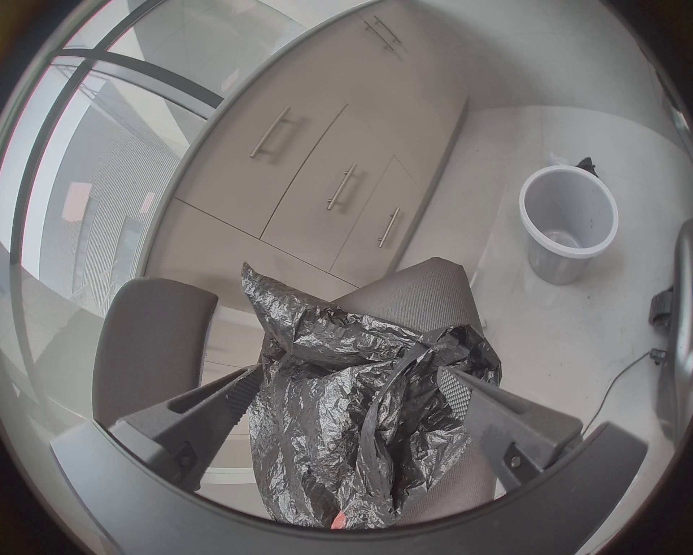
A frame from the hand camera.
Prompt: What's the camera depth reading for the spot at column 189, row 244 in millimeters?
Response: 329

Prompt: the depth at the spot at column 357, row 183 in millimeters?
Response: 512

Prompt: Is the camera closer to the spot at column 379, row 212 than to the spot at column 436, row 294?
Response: no

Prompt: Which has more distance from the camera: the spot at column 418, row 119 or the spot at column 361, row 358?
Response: spot at column 418, row 119

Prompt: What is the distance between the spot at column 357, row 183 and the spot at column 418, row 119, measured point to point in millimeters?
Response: 408

